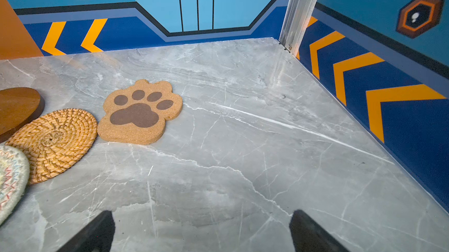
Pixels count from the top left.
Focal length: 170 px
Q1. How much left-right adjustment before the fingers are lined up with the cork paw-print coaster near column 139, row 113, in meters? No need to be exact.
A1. 0.09 m left, approximately.

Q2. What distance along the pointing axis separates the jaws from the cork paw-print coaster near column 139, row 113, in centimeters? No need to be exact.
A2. 17 cm.

